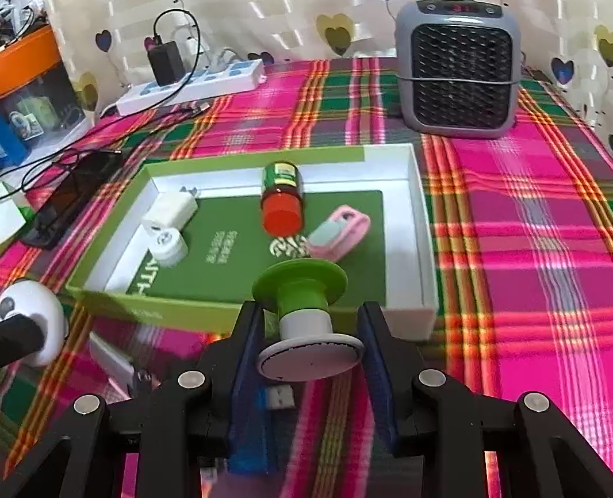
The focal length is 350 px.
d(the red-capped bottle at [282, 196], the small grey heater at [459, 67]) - 19.2 cm
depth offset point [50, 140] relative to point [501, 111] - 24.5 cm
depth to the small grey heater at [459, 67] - 25.6 cm
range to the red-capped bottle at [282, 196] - 24.2 cm
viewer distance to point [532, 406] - 6.4 cm
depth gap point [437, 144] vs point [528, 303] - 11.6 cm
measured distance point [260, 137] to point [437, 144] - 18.3 cm
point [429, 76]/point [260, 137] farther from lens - point [260, 137]
